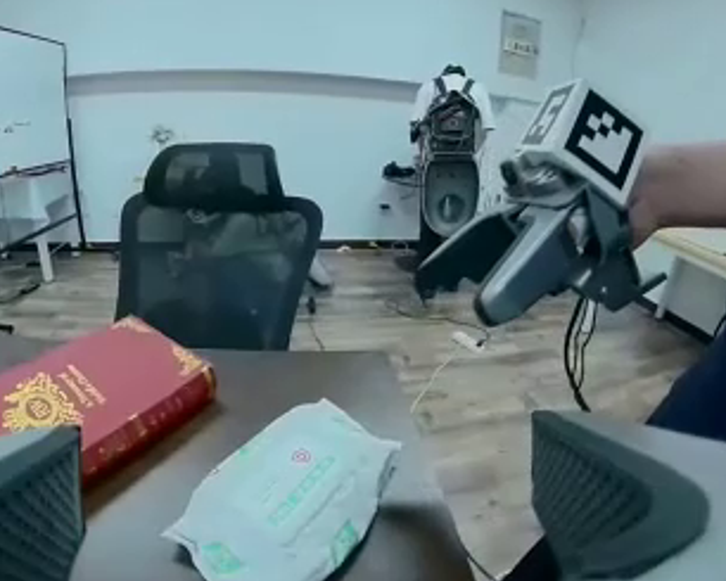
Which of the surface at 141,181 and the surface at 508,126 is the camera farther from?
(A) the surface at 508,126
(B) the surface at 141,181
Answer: (A)
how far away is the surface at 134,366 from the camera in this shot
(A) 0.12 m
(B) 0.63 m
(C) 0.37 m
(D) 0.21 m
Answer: (C)
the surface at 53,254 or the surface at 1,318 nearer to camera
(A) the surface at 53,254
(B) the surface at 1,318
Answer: (B)
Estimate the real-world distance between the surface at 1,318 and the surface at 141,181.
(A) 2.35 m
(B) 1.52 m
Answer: (B)
